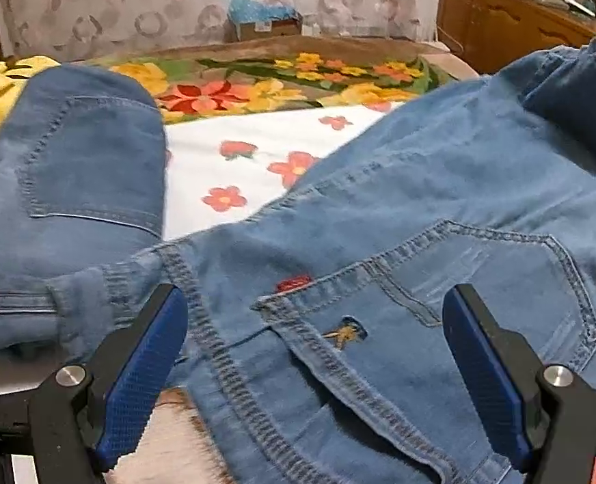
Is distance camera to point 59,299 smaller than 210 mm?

yes

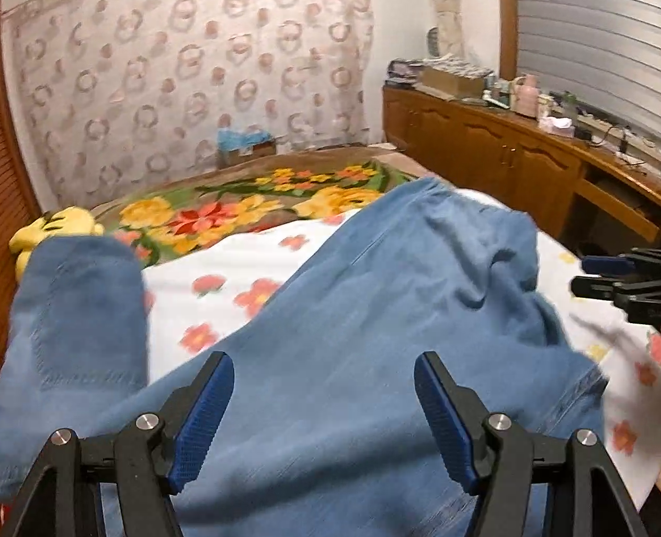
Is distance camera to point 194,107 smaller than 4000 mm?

yes

